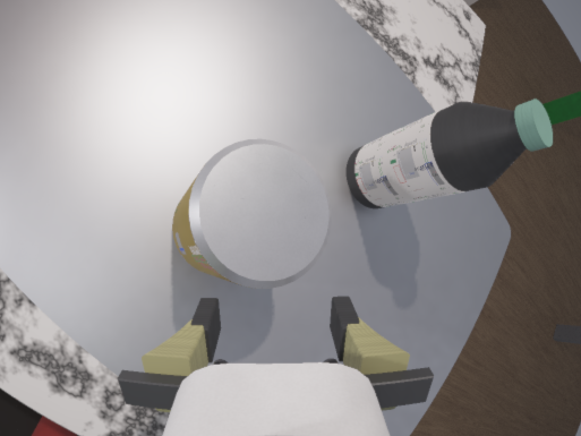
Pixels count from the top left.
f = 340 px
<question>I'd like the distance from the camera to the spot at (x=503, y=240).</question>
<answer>The camera is 42.0 centimetres from the spot at (x=503, y=240).</answer>
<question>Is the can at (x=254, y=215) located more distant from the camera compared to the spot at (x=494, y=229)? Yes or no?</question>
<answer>No.</answer>
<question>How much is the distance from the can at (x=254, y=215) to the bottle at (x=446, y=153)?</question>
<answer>roughly 13.5 centimetres</answer>
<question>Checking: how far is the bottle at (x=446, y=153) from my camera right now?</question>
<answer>20.5 centimetres.</answer>
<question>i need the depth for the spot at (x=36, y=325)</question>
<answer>It's 19.4 centimetres away.</answer>
